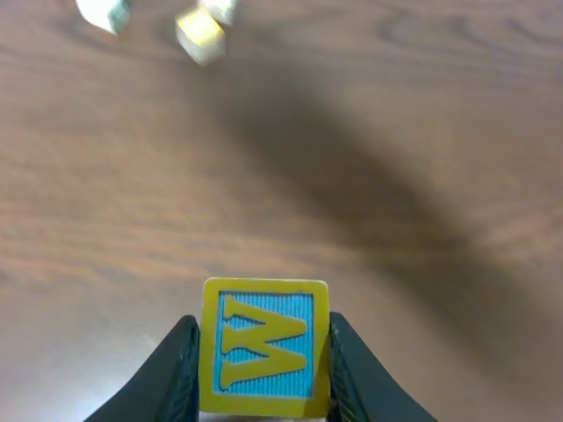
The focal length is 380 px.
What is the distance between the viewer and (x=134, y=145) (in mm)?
341

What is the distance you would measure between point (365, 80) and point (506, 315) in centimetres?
26.9

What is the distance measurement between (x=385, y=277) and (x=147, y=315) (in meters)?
0.213

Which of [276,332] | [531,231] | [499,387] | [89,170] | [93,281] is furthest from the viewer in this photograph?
[531,231]

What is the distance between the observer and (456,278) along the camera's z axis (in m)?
0.370

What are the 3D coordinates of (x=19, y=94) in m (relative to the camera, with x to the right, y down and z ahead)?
(-0.241, -0.108, 0.331)

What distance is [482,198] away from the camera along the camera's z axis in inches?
15.66

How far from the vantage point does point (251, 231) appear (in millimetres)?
343

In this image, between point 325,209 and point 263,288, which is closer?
point 263,288

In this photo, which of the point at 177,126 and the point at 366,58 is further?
the point at 366,58

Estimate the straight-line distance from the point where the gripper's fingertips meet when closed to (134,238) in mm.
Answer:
257

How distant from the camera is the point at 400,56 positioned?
424mm

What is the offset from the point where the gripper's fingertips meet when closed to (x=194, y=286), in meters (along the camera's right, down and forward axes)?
(-0.068, 0.030, 0.227)

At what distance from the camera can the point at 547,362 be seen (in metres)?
0.367

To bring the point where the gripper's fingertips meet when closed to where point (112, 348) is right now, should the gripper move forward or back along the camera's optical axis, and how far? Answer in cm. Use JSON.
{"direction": "forward", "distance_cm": 20.2}

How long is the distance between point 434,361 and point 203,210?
0.246 meters

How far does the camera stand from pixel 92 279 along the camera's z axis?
30.6 centimetres

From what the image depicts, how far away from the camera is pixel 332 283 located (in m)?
0.346

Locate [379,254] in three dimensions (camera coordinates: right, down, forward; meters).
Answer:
(0.090, 0.041, 0.361)

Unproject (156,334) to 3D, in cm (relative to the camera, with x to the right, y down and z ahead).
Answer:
(-10.3, 10.2, 30.6)

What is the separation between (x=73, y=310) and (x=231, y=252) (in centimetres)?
13.8

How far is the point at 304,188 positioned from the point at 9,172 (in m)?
0.262

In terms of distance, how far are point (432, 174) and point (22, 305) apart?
0.391 metres

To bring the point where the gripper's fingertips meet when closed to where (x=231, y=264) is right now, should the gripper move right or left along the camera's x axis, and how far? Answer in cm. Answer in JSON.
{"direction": "left", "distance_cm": 3.7}

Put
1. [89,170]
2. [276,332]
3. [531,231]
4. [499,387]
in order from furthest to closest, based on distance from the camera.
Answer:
[531,231] → [499,387] → [89,170] → [276,332]

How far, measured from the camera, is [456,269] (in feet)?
1.223

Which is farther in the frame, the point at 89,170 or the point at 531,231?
the point at 531,231
